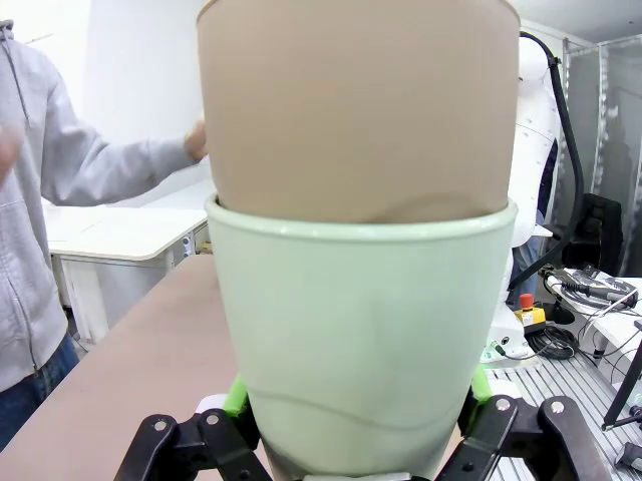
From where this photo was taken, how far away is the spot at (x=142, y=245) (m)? Approximately 1.066 metres.
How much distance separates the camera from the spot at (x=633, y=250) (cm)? Approximately 243.0 centimetres.
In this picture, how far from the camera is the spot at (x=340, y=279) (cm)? Approximately 6.7 centimetres.
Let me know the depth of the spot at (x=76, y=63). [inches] Approximately 55.3 inches.
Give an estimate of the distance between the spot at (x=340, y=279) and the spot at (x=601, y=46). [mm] Approximately 4319 millimetres.
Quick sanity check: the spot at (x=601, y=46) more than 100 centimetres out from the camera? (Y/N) Y.
